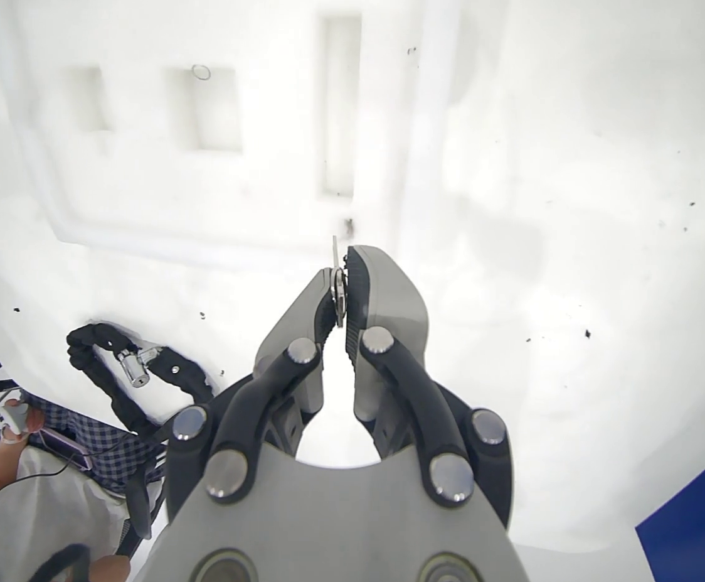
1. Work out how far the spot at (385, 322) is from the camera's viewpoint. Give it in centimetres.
9.4 centimeters
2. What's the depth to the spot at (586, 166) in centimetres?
17.1 centimeters
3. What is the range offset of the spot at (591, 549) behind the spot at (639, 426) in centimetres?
12.8 centimeters
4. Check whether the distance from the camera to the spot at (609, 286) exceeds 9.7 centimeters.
yes
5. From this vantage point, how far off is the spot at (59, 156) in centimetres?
20.2 centimeters
